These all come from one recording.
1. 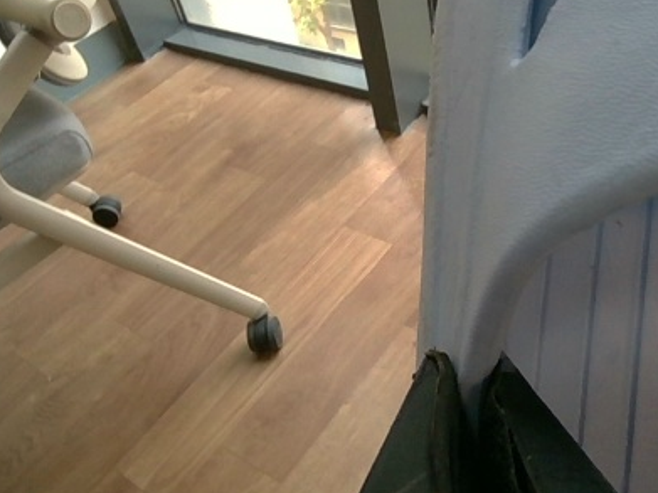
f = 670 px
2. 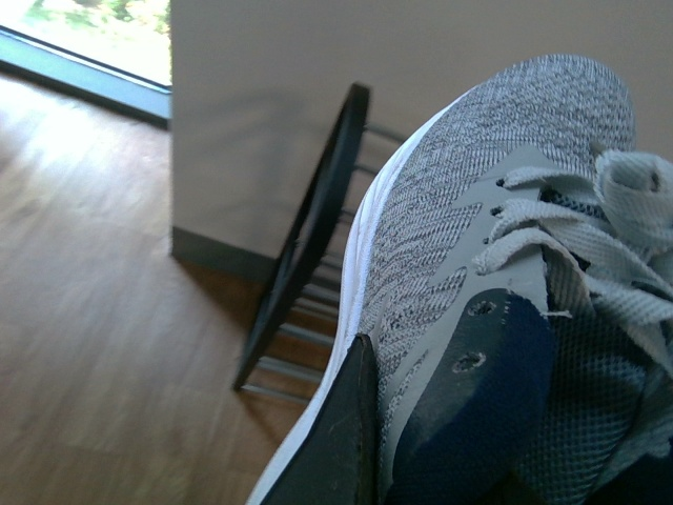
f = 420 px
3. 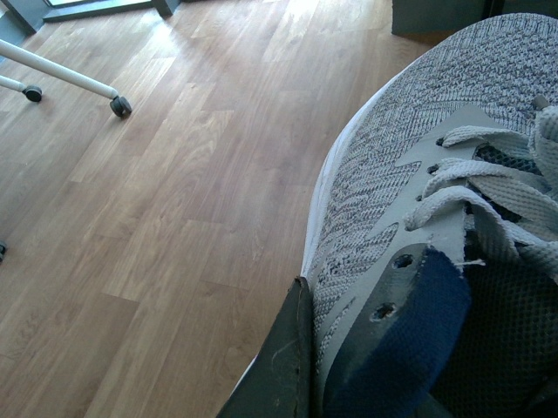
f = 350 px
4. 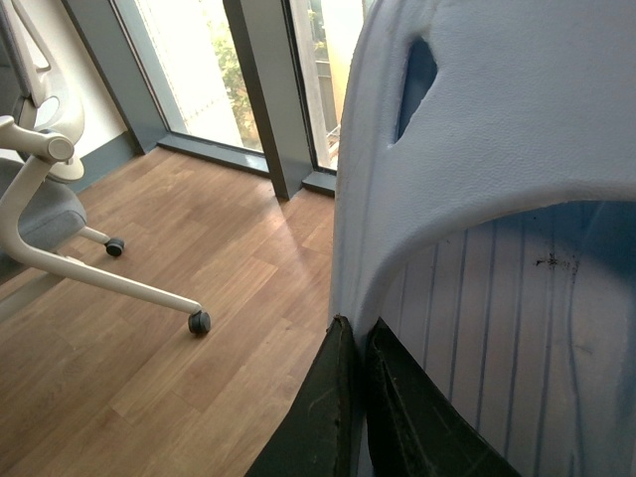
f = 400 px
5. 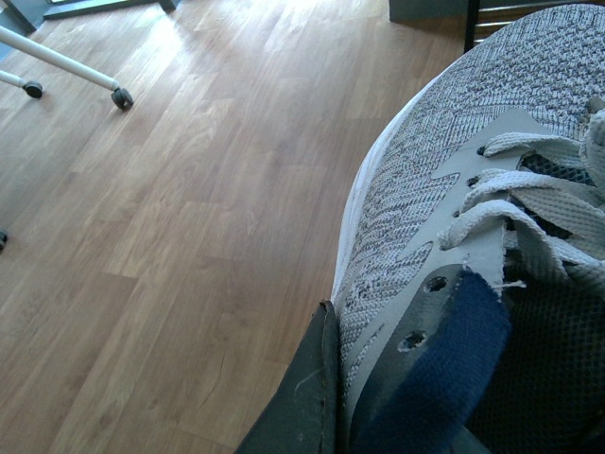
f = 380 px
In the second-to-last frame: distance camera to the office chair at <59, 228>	76 cm
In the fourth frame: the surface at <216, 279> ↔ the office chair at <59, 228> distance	43 cm
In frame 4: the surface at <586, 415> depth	14 cm
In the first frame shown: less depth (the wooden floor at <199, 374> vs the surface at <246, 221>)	the wooden floor at <199, 374>
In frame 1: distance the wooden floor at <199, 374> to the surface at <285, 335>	14 cm
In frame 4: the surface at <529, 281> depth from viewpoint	15 cm
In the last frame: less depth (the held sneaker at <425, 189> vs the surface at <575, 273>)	the surface at <575, 273>
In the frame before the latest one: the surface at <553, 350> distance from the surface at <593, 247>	4 cm
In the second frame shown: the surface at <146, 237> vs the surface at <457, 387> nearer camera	the surface at <457, 387>
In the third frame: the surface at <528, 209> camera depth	8 cm
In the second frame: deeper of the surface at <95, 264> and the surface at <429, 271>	the surface at <95, 264>
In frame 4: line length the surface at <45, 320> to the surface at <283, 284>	69 cm
